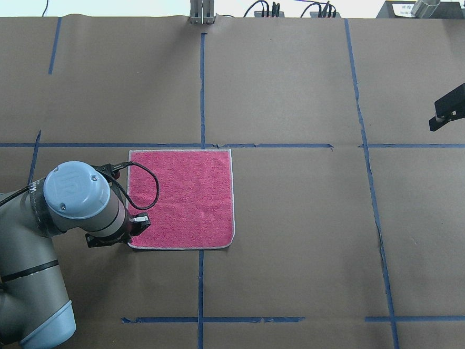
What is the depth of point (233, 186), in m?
0.857
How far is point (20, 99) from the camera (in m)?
0.936
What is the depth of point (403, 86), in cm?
96.6
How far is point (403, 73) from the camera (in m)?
0.980
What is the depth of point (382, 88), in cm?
96.4
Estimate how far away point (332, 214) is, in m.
0.836
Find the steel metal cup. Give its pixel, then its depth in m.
(422, 8), 1.077 m
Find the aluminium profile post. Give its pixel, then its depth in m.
(201, 12), 0.992 m
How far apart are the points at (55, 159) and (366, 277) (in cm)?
75.7
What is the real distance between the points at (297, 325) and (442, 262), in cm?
34.9
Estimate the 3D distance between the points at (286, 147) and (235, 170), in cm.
13.9
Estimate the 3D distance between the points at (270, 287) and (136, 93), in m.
0.578
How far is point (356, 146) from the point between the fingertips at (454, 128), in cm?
27.1
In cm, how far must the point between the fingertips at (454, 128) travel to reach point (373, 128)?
28.7
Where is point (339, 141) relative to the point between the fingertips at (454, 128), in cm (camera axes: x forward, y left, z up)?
26.9, 10.4, 1.5
